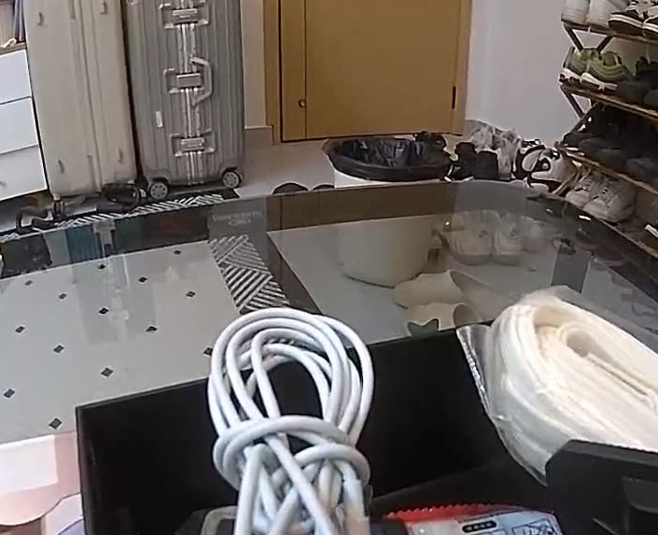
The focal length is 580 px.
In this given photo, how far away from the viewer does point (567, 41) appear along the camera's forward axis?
1970 millimetres

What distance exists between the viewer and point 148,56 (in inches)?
64.39

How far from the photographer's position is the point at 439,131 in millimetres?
2699

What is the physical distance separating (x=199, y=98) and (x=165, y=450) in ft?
5.632

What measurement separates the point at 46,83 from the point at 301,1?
3.632 ft

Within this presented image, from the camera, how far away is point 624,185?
5.558 feet

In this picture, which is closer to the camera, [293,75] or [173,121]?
[173,121]

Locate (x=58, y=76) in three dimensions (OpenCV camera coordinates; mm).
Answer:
(-803, -622, 1554)

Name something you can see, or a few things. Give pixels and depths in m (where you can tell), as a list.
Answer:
- black divided box [129, 478]: 0.154 m
- glass table [35, 329]
- coiled white cable [292, 478]

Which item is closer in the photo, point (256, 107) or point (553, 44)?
point (553, 44)

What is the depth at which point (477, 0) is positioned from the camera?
2406mm

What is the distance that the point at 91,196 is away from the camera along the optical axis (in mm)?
1772

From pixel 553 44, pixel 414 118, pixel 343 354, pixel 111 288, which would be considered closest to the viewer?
pixel 343 354

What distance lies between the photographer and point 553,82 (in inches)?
82.40

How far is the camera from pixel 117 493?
15.2 cm

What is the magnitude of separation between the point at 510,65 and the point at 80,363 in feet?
7.929

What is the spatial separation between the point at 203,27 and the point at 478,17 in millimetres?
1389

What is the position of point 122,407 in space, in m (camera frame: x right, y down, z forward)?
(-0.057, 0.037, 0.147)
